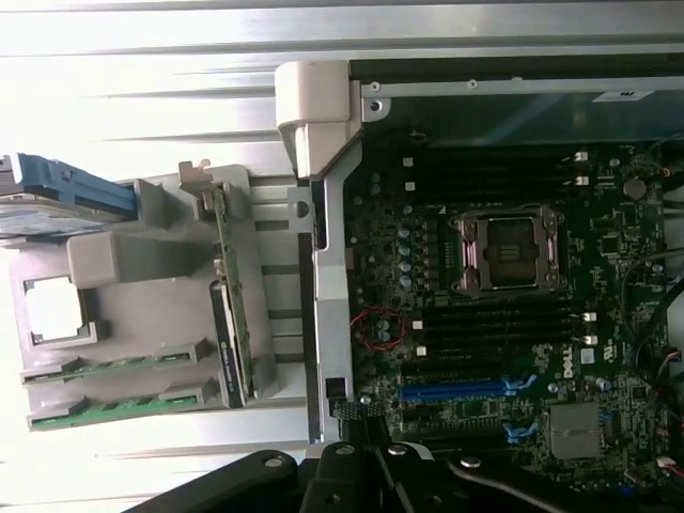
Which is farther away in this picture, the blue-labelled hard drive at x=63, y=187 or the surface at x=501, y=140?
the surface at x=501, y=140
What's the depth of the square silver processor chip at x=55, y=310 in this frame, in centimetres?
34.9 cm
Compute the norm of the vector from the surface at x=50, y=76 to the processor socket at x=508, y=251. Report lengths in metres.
0.431 m
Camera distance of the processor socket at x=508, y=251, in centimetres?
35.9 cm
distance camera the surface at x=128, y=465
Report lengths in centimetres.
37.3 cm
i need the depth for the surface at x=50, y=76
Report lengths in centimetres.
37.0 cm
